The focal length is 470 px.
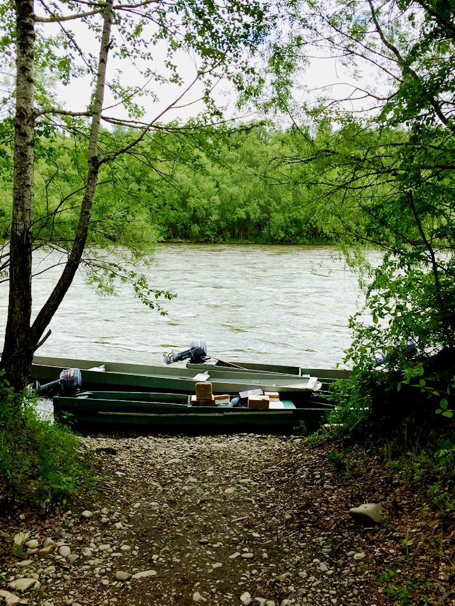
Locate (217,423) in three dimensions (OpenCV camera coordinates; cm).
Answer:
(-16, 187, 728)

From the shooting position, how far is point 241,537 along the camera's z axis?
154 inches

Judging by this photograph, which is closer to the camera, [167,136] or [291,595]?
[291,595]

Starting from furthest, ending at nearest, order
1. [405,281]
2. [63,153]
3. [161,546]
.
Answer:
[63,153] → [405,281] → [161,546]

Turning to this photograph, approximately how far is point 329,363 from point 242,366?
149 inches

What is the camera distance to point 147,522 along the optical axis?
4125 mm

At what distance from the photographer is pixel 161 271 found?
27.5 metres

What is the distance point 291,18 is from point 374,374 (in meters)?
4.02

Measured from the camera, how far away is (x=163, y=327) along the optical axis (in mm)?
17172

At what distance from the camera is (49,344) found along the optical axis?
14.4 meters

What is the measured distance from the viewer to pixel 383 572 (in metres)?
3.11

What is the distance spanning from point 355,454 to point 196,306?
1543 cm

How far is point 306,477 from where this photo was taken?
4.79 m

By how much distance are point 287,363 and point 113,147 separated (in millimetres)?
8291

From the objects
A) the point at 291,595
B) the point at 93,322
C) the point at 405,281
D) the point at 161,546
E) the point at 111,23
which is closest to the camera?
the point at 291,595

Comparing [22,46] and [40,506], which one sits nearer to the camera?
[40,506]

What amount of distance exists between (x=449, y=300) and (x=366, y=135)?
1.85 meters

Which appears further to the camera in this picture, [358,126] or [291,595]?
[358,126]

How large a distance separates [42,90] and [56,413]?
4.77 meters

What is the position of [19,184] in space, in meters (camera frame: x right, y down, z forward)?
(-2.18, -1.25, 4.96)

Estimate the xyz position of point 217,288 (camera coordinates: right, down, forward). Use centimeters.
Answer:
(-50, -73, 2378)

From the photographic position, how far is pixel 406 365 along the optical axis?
144 inches

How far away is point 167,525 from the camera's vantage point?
4.10 metres
